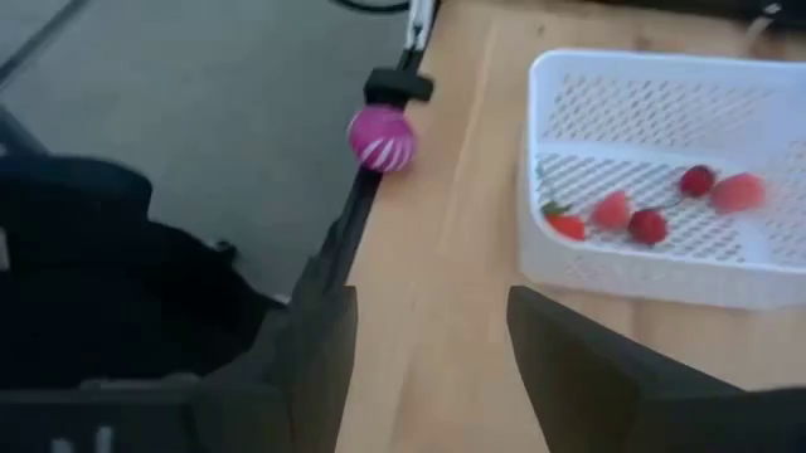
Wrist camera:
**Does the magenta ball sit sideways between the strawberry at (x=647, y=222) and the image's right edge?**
no

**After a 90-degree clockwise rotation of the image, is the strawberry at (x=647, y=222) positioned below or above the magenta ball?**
below

